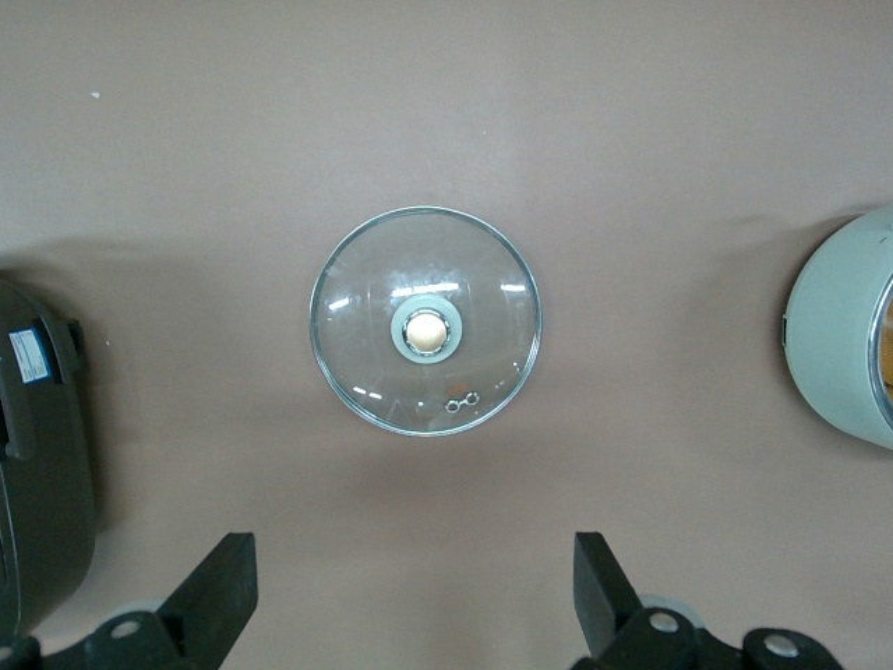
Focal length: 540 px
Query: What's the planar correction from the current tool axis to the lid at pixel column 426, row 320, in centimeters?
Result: left 1.3, up 5.2
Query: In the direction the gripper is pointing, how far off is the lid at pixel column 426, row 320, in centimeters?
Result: 34.3
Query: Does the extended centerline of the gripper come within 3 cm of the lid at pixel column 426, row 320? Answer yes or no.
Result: no
